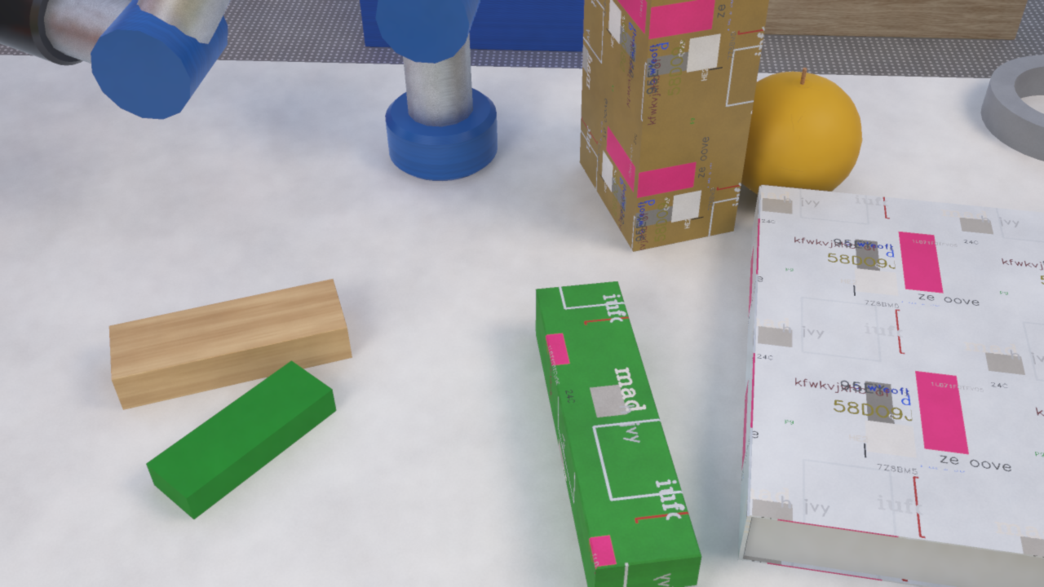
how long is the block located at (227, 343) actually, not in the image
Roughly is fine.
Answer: approx. 0.12 m
